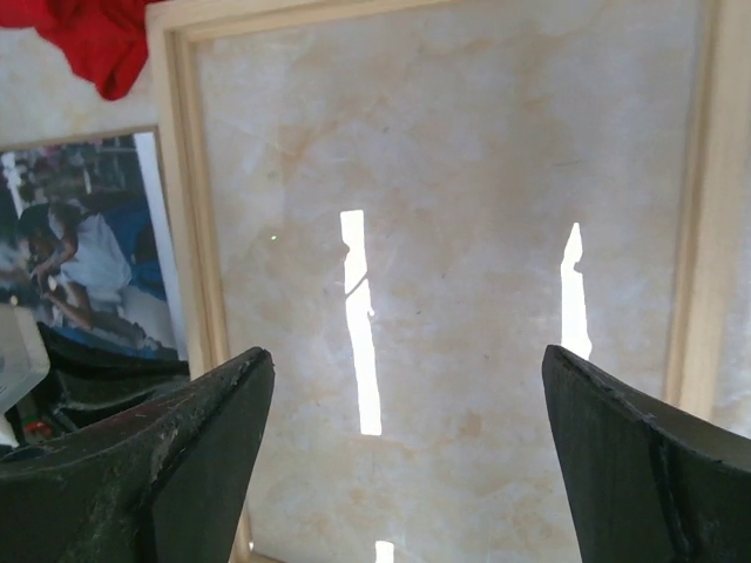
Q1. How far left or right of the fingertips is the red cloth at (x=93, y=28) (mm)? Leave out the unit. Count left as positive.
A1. 205

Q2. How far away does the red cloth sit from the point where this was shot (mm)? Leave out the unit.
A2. 320

